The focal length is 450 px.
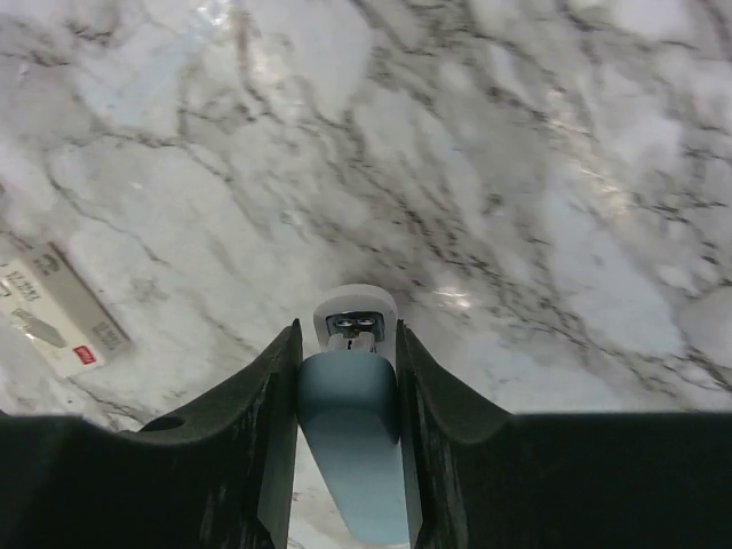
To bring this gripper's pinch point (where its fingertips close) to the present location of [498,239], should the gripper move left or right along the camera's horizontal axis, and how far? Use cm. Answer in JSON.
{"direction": "right", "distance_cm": 4.9}

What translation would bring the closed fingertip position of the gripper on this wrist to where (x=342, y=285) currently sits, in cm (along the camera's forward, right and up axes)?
(1.9, -0.4, 1.6)

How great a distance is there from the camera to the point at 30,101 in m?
0.155

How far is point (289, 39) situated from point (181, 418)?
109 millimetres

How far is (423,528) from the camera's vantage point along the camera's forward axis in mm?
87

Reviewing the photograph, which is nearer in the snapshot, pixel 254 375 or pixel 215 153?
pixel 254 375

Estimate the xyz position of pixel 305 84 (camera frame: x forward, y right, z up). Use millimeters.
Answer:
(136, -19, 59)

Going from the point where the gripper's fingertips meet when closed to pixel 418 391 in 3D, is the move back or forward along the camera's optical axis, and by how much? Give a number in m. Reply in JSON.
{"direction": "back", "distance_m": 0.056}

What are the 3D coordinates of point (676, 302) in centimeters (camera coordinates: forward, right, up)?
(14.8, 10.2, -0.9)

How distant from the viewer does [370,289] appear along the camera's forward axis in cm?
15.8

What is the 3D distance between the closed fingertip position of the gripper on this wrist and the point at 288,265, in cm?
3.9

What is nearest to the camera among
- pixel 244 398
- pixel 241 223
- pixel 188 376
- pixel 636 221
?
pixel 244 398

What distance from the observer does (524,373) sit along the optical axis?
6.78 inches

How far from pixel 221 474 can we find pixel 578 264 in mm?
127

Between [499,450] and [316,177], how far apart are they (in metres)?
0.122

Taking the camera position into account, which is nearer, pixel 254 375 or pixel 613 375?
pixel 254 375

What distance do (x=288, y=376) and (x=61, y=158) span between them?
0.411 ft

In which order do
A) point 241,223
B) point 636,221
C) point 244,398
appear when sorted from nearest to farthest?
point 244,398
point 636,221
point 241,223

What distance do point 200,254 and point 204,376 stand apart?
0.064 metres

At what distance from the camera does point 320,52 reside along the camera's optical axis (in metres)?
0.131

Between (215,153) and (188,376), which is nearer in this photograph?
(215,153)

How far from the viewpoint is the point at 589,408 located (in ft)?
0.574

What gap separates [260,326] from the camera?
184 millimetres

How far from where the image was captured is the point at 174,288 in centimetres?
18.3

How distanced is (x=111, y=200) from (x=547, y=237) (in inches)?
6.21

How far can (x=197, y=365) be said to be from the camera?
0.201 meters

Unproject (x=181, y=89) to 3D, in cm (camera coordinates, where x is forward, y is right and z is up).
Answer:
(14.4, -6.1, 6.0)
